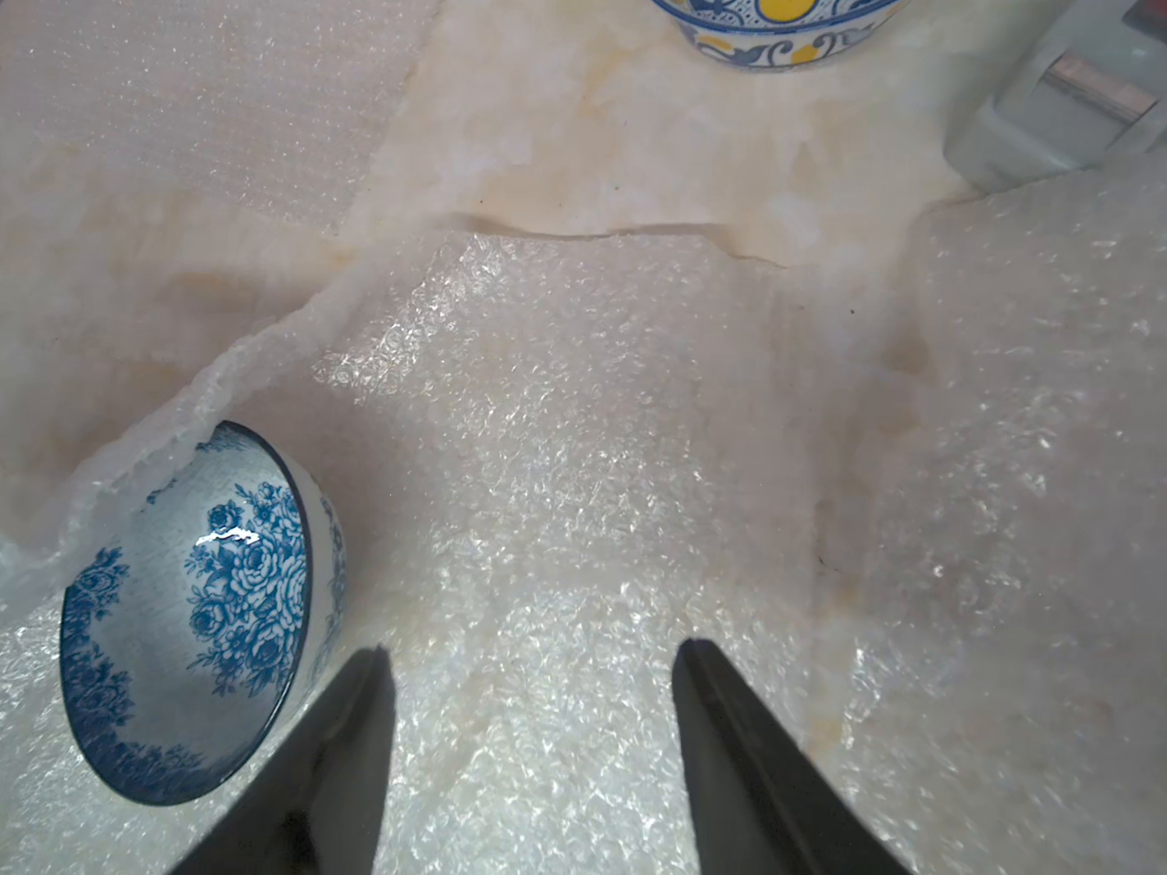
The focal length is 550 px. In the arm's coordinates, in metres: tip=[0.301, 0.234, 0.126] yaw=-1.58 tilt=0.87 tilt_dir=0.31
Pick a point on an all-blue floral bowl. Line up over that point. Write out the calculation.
All-blue floral bowl: pixel (201, 614)
Spot straight below the gripper: (647, 632)
Gap right in the image ≈ -0.188 m
Gap up in the image ≈ 0.001 m
Image right, in the arm's axes = (cos(yaw), sin(yaw)) = (cos(-1.58), sin(-1.58)) = (-0.009, -1.000)
Image up, in the arm's axes = (-sin(yaw), cos(yaw)) = (1.000, -0.009)
Move = gap right * image right + gap up * image up = -0.188 * (-0.009, -1.000) + 0.001 * (1.000, -0.009) = (0.003, 0.188) m
Goal = tip + move = (0.301, 0.234) + (0.003, 0.188) = (0.304, 0.422) m
Length of the move = sqrt(0.003^2 + 0.188^2) = 0.188 m
Lined up before the move (within 0.02 m)? 0.188 >= 0.02, so no
